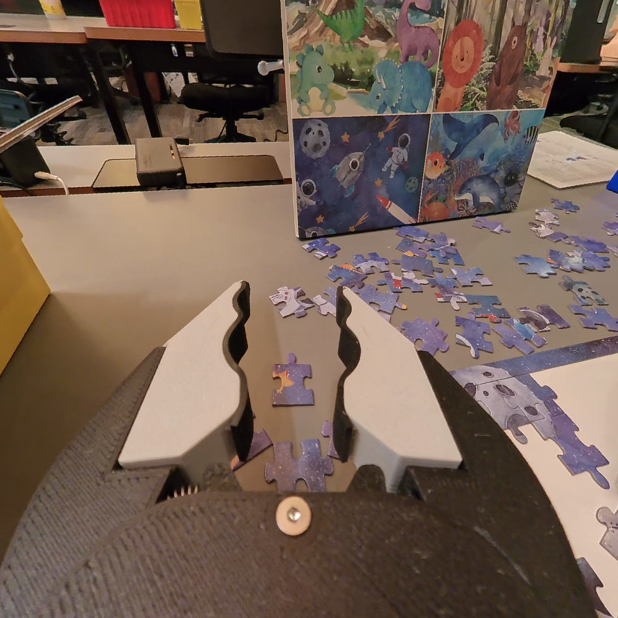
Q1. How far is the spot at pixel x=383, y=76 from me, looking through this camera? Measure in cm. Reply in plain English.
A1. I'd say 28.1 cm.

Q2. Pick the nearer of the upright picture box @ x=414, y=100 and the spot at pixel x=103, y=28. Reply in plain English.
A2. Pretty sure it's the upright picture box @ x=414, y=100.

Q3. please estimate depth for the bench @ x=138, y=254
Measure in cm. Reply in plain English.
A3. Roughly 28.6 cm from the viewpoint.

